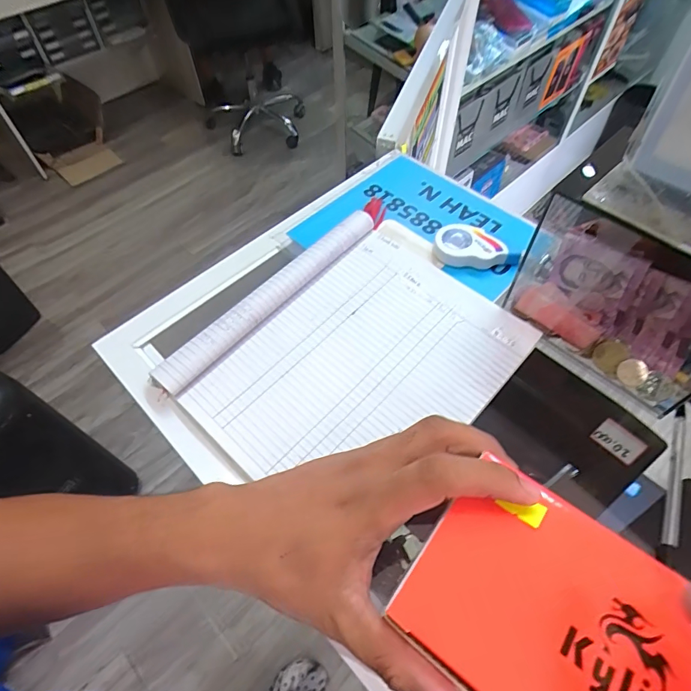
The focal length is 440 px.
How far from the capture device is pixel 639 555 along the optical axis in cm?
20.5

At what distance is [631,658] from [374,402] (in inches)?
8.17

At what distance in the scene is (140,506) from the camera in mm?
272

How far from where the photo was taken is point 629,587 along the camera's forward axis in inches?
7.71

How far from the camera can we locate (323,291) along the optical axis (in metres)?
0.404

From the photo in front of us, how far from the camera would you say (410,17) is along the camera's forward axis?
106.5 centimetres

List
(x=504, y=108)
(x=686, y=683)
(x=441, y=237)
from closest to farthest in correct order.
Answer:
(x=686, y=683)
(x=441, y=237)
(x=504, y=108)

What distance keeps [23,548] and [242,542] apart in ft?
0.476

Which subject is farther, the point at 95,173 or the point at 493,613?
the point at 95,173

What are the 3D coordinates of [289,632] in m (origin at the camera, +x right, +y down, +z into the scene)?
(-0.149, 0.762, 1.156)

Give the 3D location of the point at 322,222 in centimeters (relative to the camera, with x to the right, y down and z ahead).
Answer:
(-2.5, -13.5, 47.8)

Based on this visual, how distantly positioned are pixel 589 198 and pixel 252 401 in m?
0.276

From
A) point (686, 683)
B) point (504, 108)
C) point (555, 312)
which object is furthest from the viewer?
point (504, 108)

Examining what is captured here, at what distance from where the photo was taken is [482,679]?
0.593 feet

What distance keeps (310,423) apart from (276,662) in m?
1.088

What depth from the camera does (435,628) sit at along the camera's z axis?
191mm

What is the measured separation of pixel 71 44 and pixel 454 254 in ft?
6.131

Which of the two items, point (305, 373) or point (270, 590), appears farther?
point (305, 373)

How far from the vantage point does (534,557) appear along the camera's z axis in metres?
0.204

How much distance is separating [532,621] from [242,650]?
3.953 feet

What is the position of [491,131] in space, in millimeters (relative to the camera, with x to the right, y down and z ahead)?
(428, -626, 1275)

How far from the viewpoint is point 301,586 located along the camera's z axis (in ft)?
0.715

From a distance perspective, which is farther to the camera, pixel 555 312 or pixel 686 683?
pixel 555 312
